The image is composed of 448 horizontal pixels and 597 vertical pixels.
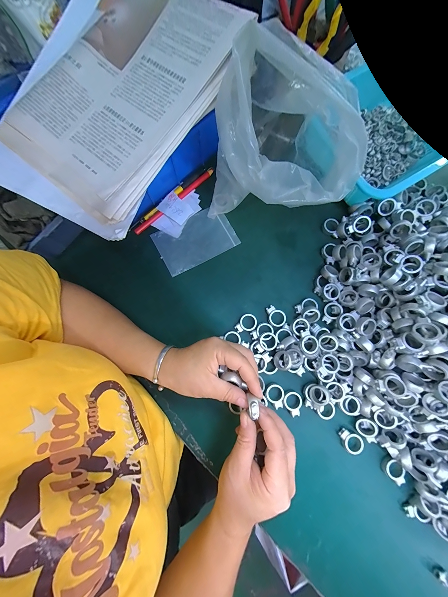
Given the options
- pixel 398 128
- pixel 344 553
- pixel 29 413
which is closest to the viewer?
pixel 29 413

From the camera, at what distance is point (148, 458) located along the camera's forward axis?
0.226 meters

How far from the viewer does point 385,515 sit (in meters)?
0.289

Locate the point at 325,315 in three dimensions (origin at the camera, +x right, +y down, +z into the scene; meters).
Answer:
(0.156, 0.027, 0.326)

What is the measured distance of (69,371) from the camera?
7.29 inches

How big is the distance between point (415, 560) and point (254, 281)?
429 mm

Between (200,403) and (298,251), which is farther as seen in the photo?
(298,251)

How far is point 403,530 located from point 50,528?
1.372 feet

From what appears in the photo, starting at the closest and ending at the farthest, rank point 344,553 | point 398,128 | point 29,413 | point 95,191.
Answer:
point 29,413, point 95,191, point 344,553, point 398,128

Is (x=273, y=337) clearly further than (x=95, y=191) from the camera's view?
Yes

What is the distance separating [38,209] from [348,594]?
649mm

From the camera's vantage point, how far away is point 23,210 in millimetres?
287

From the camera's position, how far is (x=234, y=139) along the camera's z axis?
0.764ft

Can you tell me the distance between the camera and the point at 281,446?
0.210 meters

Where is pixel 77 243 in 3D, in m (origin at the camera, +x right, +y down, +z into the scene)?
(-0.240, -0.091, 0.350)

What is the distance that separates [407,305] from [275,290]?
0.556 feet

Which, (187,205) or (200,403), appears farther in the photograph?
(187,205)

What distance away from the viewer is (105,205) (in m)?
0.239

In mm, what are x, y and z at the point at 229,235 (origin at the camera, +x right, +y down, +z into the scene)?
(9, -103, 347)

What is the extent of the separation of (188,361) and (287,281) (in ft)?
0.665

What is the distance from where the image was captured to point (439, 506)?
27.6cm

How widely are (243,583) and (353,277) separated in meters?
1.275

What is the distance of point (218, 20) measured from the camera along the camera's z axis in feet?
0.760
